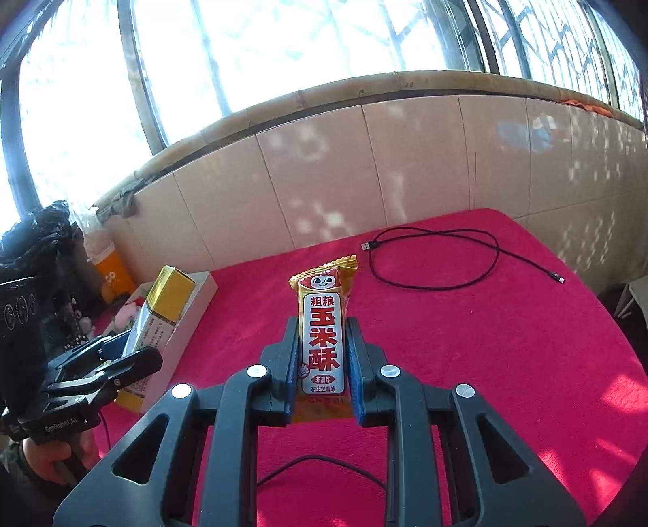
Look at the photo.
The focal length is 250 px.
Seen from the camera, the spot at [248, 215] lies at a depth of 488 millimetres.
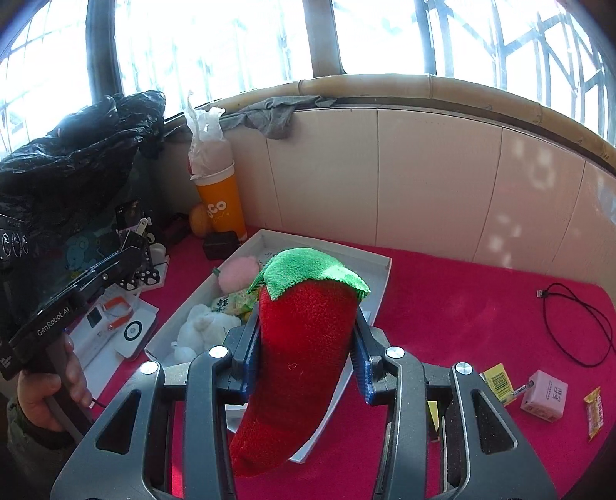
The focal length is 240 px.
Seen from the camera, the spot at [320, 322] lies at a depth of 87 millimetres.
